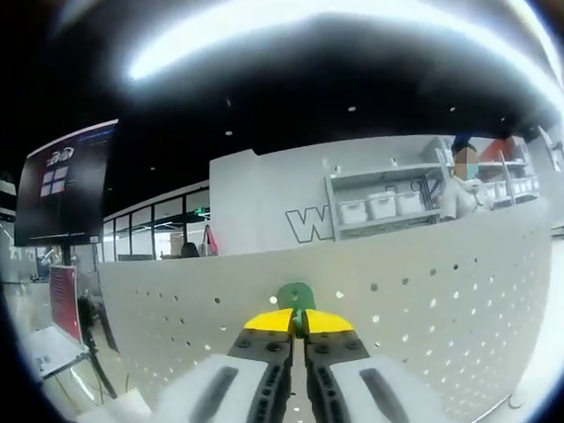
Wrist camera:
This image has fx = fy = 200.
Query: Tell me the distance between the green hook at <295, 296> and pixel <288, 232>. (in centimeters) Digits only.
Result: 258
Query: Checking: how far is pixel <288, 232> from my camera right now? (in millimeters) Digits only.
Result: 2685
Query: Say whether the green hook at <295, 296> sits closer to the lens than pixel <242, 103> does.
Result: yes
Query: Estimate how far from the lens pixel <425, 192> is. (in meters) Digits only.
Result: 2.37
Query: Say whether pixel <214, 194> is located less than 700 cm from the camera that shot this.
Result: yes
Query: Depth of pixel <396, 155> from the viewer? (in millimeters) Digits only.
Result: 2541
